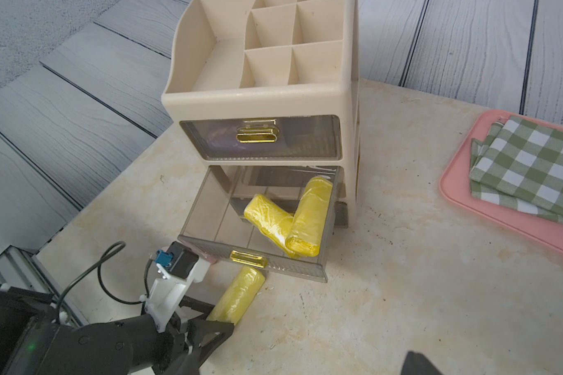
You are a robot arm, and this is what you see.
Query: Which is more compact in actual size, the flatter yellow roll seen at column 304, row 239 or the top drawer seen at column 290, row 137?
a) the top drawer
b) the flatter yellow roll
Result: b
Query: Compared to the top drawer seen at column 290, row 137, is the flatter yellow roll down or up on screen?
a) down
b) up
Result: a
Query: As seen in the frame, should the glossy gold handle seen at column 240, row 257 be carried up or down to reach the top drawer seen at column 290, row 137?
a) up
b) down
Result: a
